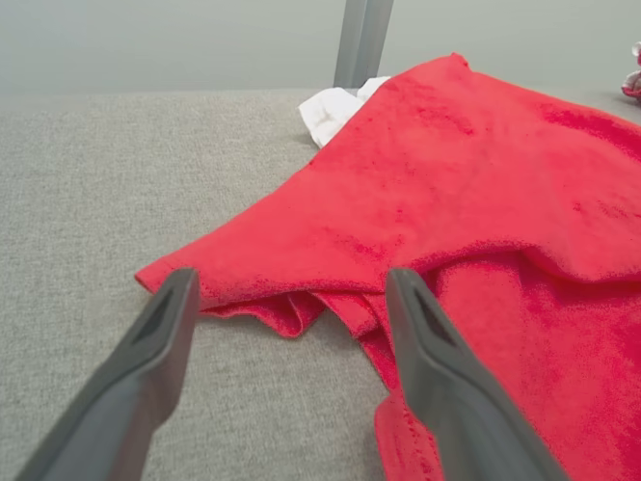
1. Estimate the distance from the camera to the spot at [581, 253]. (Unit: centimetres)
around 21.3 centimetres
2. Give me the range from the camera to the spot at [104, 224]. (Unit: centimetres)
around 23.4 centimetres
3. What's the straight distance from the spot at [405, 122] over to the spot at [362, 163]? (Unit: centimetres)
around 3.4 centimetres
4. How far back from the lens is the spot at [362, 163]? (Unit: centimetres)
around 26.3 centimetres
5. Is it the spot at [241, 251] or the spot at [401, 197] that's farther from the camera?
the spot at [401, 197]
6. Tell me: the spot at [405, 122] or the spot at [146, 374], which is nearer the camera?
the spot at [146, 374]
